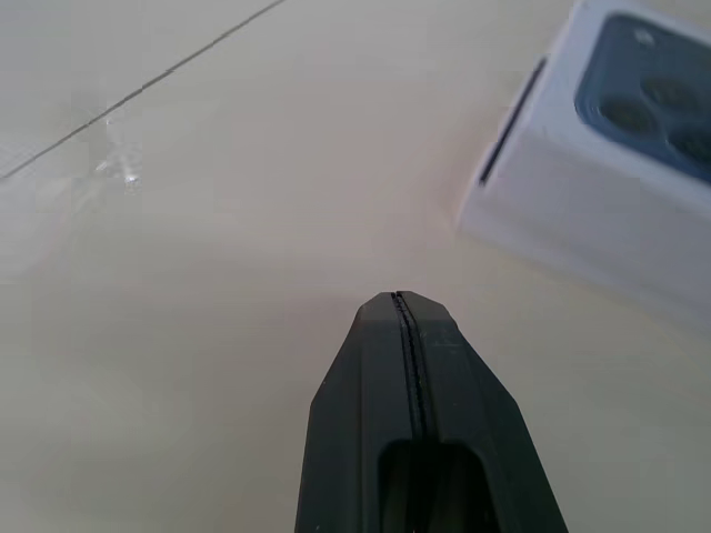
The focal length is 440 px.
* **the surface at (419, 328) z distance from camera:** 7.4 cm
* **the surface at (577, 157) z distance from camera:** 11.8 cm
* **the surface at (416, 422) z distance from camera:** 5.9 cm
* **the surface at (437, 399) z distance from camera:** 6.2 cm
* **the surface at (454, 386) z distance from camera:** 6.4 cm
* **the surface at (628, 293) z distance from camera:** 14.5 cm
